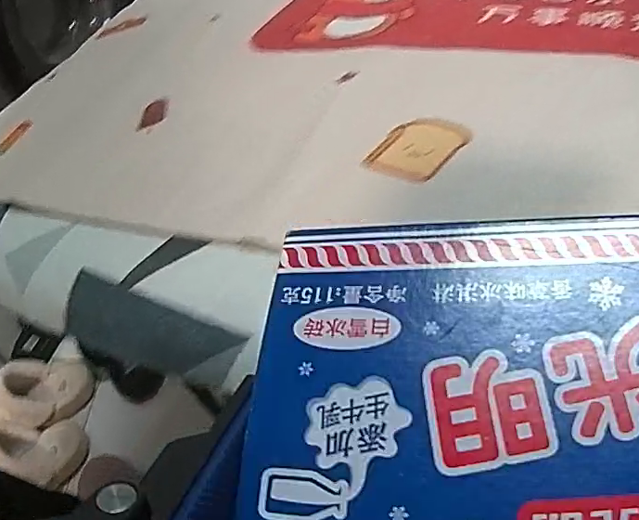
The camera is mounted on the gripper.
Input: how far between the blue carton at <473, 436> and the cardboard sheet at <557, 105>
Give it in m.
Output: 0.228
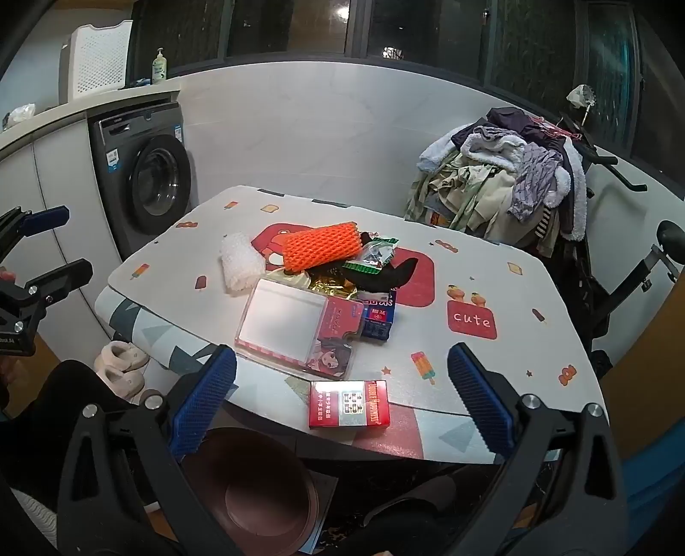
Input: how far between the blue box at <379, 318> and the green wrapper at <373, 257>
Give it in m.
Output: 0.091
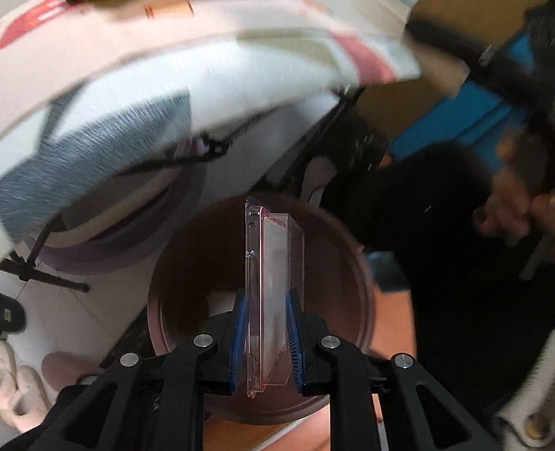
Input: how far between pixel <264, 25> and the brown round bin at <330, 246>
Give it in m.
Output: 0.256
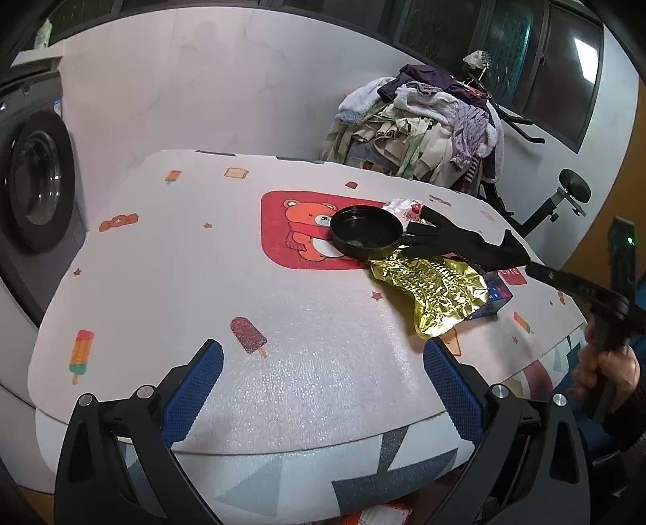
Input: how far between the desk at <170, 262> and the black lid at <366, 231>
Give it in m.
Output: 0.244
